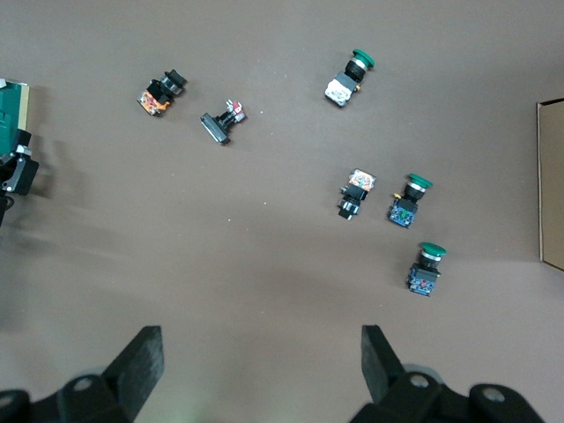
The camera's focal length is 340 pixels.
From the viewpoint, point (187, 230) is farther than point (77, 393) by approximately 19.2 inches.
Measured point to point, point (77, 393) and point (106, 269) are 22.9 inches apart.
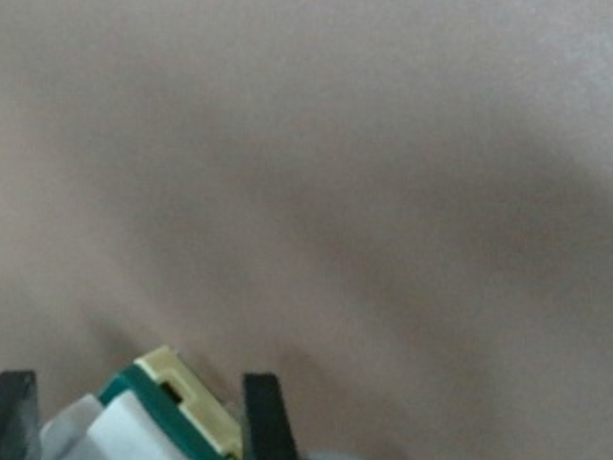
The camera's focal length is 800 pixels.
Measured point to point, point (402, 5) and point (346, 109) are 1.0 inches apart.
